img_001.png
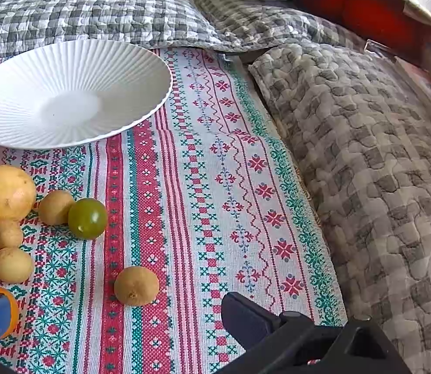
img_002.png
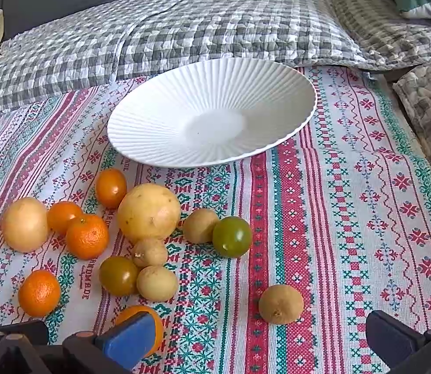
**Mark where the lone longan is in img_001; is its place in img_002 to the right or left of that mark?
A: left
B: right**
B

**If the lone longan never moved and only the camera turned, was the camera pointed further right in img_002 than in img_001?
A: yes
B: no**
B

